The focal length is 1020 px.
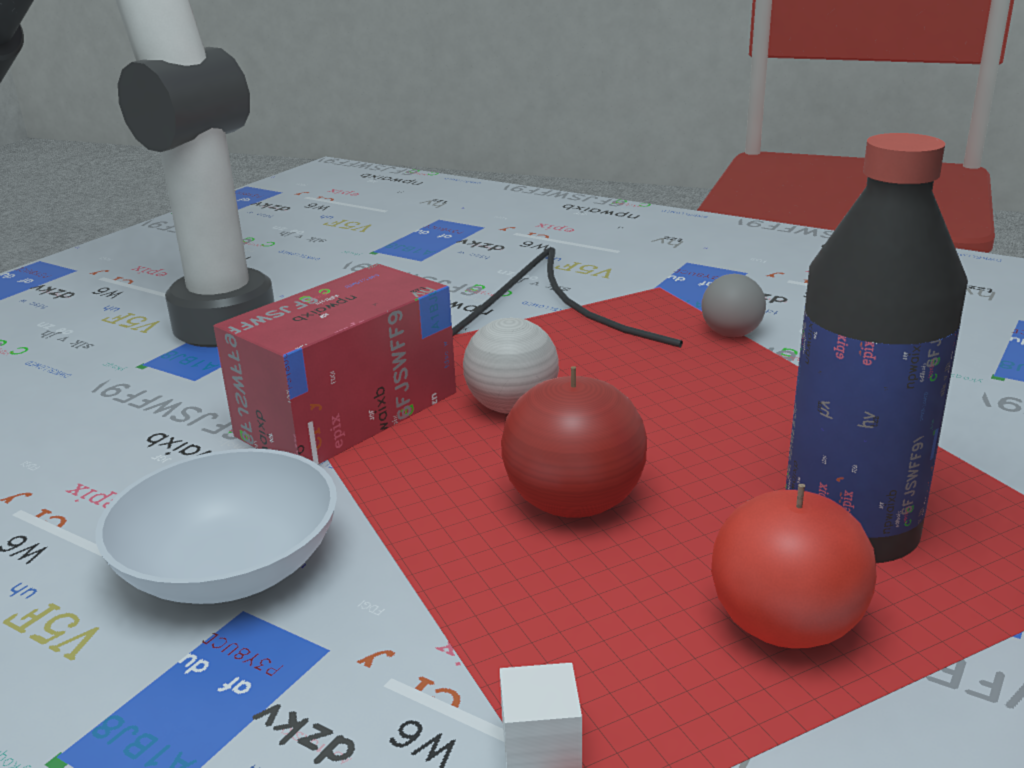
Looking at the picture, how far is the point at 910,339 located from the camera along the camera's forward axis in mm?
420

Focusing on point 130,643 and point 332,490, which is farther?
point 332,490

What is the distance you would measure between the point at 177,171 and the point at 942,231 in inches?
18.62

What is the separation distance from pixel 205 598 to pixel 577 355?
12.54 inches

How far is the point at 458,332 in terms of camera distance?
2.362 feet

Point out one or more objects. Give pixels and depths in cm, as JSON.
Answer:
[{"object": "box", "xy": [337, 362], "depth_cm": 55.4}, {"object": "bowl", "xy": [217, 524], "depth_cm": 51.1}]

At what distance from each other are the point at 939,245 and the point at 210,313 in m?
0.472

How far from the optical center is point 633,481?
494 mm

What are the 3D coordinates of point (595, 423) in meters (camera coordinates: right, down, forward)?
(0.039, 0.019, 0.478)

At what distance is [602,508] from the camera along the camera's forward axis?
0.494 meters

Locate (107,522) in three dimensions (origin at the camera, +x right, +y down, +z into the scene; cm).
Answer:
(-18.7, 6.4, 47.1)

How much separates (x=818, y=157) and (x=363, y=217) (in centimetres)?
118.0

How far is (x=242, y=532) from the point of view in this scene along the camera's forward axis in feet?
1.659

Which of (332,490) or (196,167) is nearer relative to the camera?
(332,490)

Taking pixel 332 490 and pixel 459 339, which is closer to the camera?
pixel 332 490

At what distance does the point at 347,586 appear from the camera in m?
0.472

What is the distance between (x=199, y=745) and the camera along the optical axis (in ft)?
1.277

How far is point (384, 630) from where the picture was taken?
0.444m
